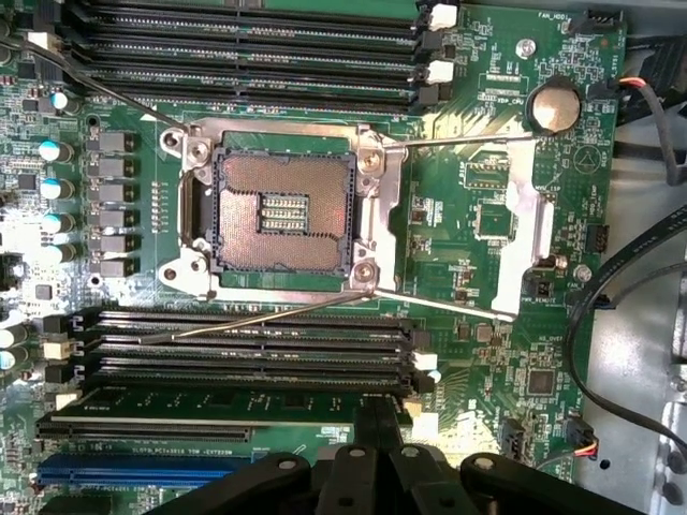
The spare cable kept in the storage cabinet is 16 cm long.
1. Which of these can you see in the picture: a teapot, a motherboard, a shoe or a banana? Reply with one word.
Motherboard
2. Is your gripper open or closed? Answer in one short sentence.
My gripper looks closed.
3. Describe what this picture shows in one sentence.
A green computer motherboard with an open, empty CPU socket, black memory slots above and below it, and a black gripper at the bottom edge.
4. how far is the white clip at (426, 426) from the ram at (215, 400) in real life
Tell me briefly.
approx 9.6 cm
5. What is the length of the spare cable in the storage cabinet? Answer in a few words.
16 cm
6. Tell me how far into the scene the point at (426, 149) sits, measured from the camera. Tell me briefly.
Depth: 18.1 cm.
